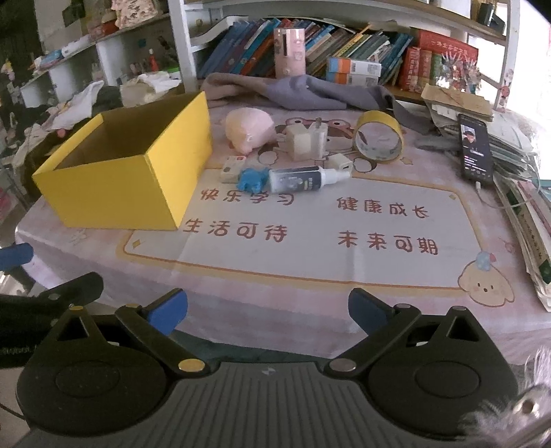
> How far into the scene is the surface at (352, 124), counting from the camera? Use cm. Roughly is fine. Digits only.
53
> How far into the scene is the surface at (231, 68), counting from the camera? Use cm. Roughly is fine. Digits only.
70
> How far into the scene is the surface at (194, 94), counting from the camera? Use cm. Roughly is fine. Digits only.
40
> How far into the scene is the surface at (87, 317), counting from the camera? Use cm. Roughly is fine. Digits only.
7
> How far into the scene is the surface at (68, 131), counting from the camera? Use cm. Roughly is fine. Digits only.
65
